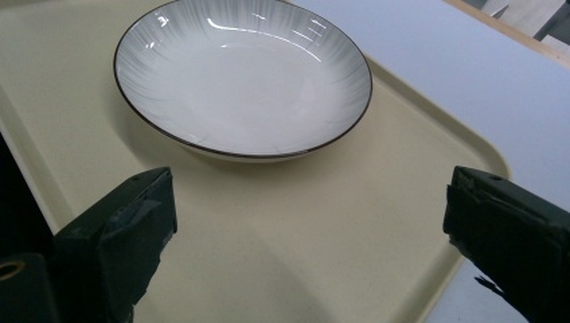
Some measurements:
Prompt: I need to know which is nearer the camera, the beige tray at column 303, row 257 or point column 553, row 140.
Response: the beige tray at column 303, row 257

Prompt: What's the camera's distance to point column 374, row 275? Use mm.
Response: Its depth is about 166 millimetres.

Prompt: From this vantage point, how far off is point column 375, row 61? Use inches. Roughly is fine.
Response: 11 inches or so.

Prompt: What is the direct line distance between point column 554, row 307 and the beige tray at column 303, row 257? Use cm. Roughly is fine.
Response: About 12 centimetres.

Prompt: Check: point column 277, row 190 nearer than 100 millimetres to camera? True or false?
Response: false

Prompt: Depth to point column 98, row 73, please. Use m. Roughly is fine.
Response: Its depth is about 0.22 metres.

